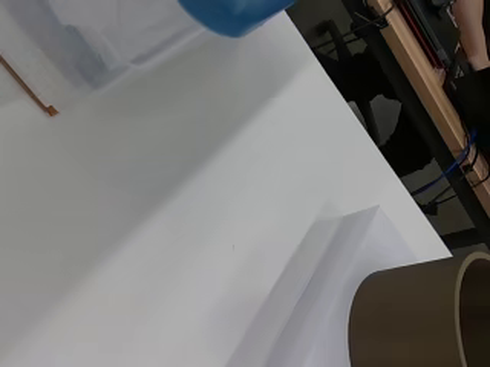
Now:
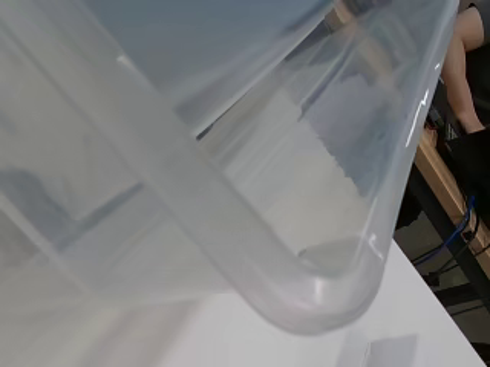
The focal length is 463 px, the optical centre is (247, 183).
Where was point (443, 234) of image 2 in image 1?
[442, 165]
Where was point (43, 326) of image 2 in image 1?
[96, 147]
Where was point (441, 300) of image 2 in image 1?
[450, 243]
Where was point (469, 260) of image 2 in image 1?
[466, 190]
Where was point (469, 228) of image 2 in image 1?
[468, 161]
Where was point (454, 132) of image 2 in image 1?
[462, 72]
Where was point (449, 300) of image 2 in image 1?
[457, 243]
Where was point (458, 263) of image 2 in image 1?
[456, 193]
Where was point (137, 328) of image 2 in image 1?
[159, 163]
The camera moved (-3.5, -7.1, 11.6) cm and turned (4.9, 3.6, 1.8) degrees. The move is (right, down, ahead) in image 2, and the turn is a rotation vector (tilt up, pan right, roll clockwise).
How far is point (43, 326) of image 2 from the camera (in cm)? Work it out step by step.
Same point in image 1: (96, 147)
Lens distortion: small
Without the rotation = (96, 147) rotated by (-4.9, -3.6, -1.8) degrees = (63, 192)
Disparity in y = 192 - 326 = -134 px
Pixels from centre = 192 - 183 = 9 px
Depth = (focal length * move down - pixels from centre * move ahead) / disparity = (463 * (-7.1) - 9 * 11.6) / (-134) = (-3287.3 - 104.4) / (-134) = -3391.7 / (-134) = 25.3 cm
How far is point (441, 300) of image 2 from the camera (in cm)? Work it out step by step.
Same point in image 1: (450, 243)
Lens distortion: small
Without the rotation = (450, 243) rotated by (-4.9, -3.6, -1.8) degrees = (421, 276)
Disparity in y = 276 - 300 = -24 px
Pixels from centre = 276 - 183 = 93 px
Depth = (focal length * move down - pixels from centre * move ahead) / disparity = (463 * (-7.1) - 93 * 11.6) / (-24) = (-3287.3 - 1078.8) / (-24) = -4366.1 / (-24) = 181.9 cm
